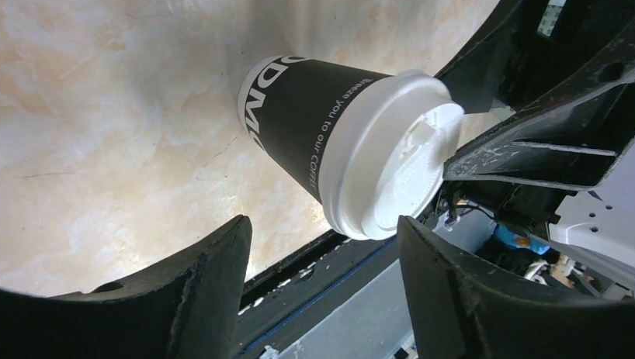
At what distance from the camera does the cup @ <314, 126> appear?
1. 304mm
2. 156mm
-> 2
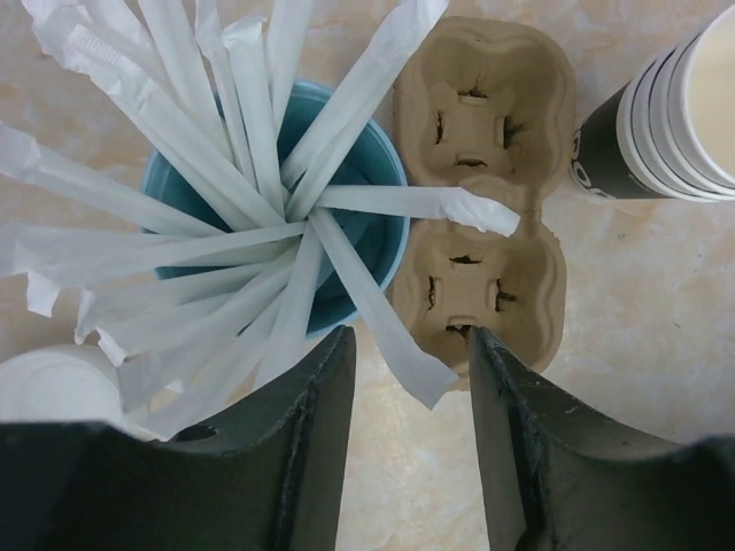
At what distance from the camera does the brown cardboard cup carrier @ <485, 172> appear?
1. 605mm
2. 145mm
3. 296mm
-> 3
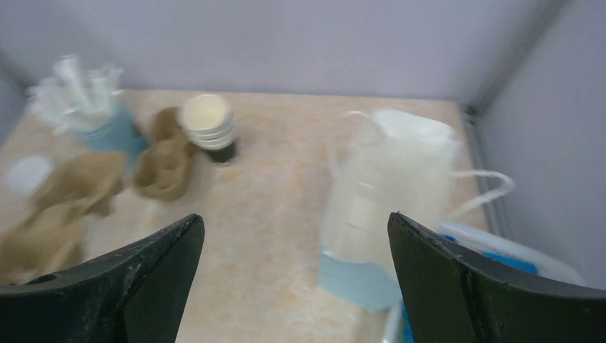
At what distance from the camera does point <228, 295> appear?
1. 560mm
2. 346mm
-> 1
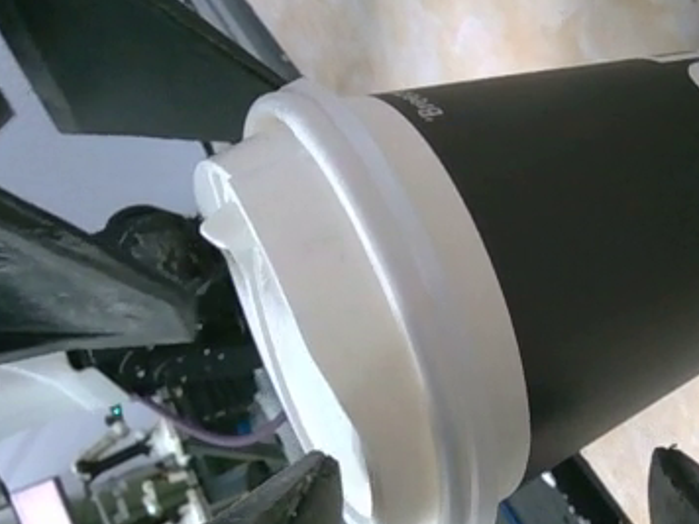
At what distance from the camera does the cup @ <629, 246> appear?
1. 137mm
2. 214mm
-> 1
